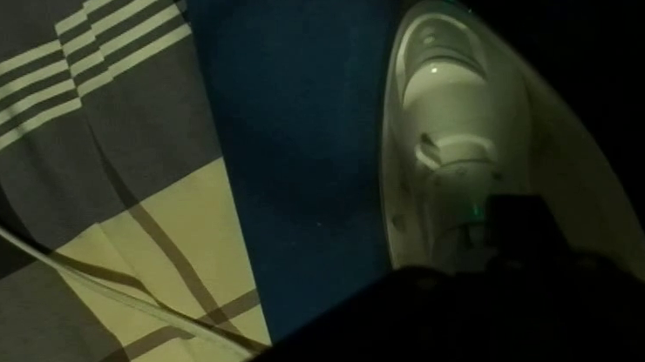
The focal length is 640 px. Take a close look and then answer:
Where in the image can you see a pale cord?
(16, 239)

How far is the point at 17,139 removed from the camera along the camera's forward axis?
36.9 cm

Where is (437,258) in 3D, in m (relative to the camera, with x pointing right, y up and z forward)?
(0.033, -0.022, 0.181)

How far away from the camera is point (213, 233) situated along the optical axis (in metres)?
0.359

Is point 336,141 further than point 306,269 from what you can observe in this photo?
No

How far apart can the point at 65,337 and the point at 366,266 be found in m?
0.199

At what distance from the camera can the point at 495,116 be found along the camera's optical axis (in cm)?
20.3

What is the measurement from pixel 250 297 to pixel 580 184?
0.664 feet

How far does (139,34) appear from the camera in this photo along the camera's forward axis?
330mm

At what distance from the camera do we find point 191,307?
0.383 metres

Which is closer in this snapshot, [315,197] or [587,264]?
[587,264]

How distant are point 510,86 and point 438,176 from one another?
0.179 ft

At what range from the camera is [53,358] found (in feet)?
1.371

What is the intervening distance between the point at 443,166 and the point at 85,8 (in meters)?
0.224

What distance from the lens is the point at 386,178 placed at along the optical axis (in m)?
0.262

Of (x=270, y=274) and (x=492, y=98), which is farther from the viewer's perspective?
(x=270, y=274)

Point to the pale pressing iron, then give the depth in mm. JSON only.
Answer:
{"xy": [453, 110], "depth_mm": 204}

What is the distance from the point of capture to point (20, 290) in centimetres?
40.3

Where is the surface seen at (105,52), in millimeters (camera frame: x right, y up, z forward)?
(-108, 65, 337)
